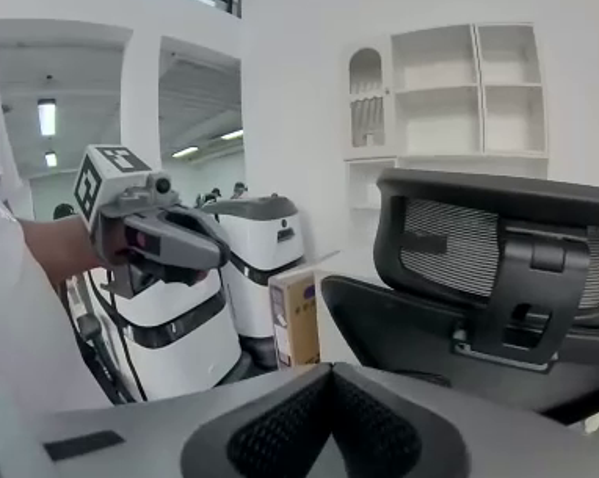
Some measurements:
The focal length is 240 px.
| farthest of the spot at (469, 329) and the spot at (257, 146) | spot at (257, 146) |
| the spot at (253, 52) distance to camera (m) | 1.78 |
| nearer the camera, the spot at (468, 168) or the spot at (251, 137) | spot at (468, 168) |
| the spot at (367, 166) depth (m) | 1.23 |
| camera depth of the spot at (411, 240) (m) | 0.25 |
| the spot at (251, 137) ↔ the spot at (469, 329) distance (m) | 2.12 |
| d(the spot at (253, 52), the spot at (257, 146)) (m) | 0.85 |
